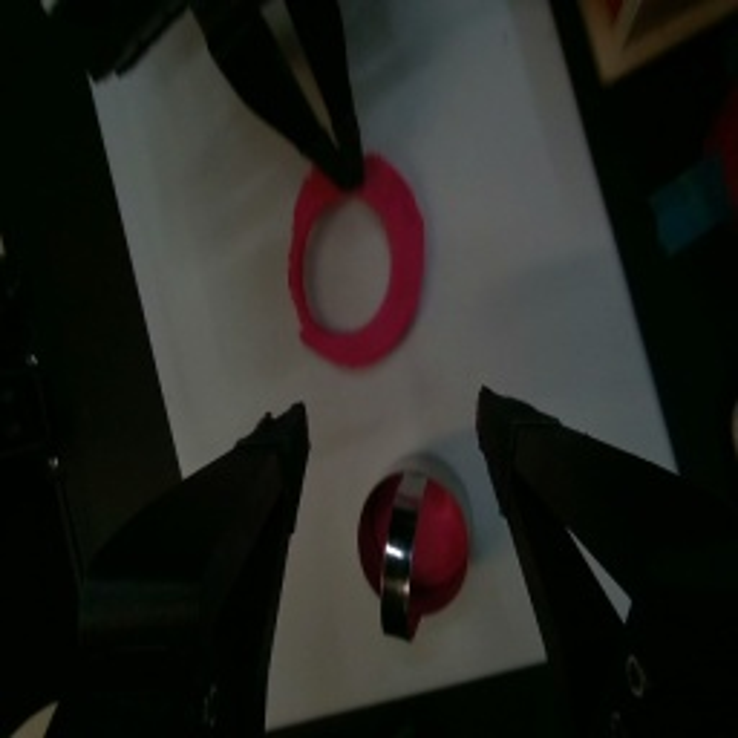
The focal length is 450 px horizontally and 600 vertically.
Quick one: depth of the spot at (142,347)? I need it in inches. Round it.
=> 12
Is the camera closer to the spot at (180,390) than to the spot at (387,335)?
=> No.
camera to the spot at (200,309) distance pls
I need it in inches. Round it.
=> 11
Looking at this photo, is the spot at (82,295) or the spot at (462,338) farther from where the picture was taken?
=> spot at (82,295)
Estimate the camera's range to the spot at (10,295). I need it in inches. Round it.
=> 13
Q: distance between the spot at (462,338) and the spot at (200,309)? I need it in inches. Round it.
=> 7
